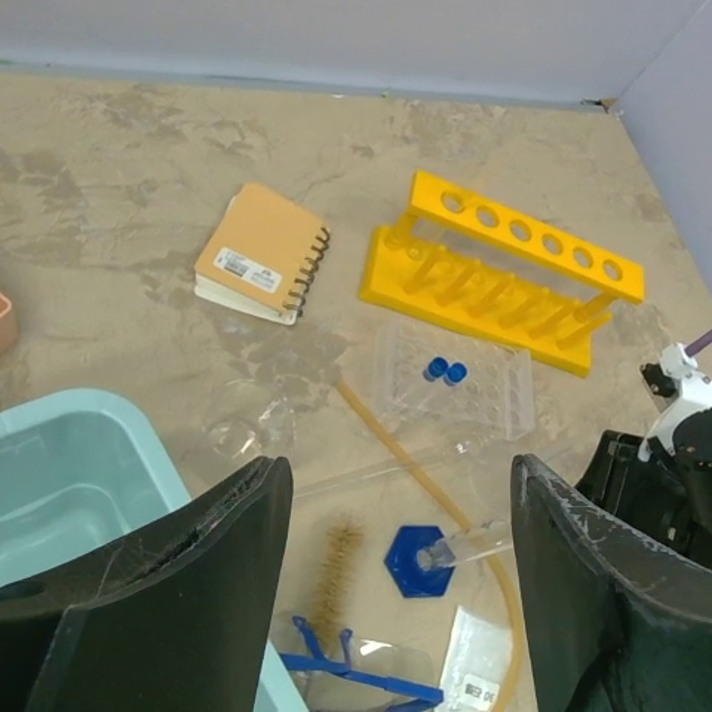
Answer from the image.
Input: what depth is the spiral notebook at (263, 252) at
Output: 50.9 centimeters, roughly.
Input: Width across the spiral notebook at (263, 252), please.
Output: Approximately 8.5 centimeters.
